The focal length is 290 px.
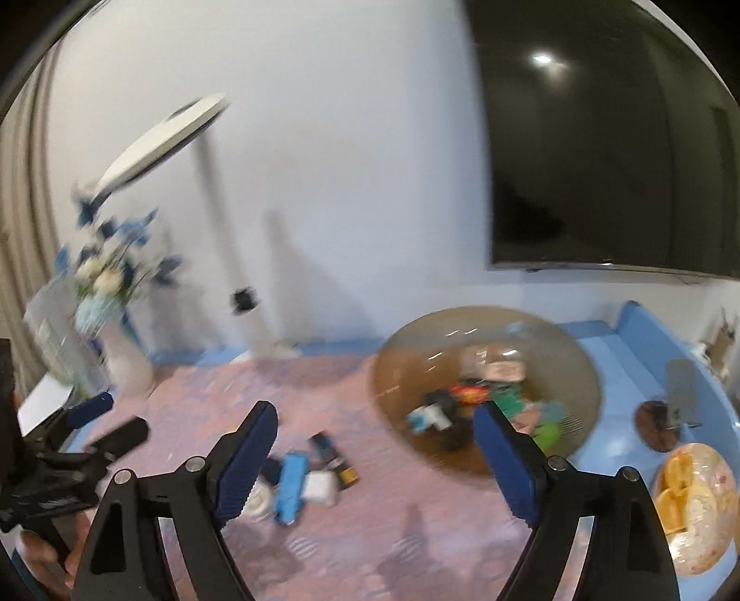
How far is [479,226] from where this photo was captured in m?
0.394

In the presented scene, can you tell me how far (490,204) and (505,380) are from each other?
22.5cm

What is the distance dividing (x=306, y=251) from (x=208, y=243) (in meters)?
0.187

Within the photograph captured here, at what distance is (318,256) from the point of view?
1.432ft

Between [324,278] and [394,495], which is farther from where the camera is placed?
[324,278]

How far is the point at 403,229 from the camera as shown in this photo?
40.7cm

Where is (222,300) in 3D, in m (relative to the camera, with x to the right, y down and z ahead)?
(-0.286, -0.050, 0.486)

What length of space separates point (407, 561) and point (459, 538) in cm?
5.1

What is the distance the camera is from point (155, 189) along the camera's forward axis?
1.194 feet

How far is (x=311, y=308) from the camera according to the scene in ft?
1.599

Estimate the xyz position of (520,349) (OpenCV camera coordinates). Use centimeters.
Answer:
(20.8, 3.3, 36.5)

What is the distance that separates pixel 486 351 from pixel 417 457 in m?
0.179

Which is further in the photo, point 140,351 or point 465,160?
point 140,351

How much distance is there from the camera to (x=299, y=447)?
31.6cm

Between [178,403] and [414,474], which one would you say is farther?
[178,403]

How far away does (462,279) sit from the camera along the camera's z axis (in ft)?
1.455

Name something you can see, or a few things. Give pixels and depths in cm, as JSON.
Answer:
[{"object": "tabletop", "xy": [379, 532], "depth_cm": 21.8}, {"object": "blue toy", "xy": [290, 486], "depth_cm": 25.0}, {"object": "brown bowl", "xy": [486, 324], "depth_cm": 38.5}]

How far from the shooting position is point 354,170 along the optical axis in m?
0.363
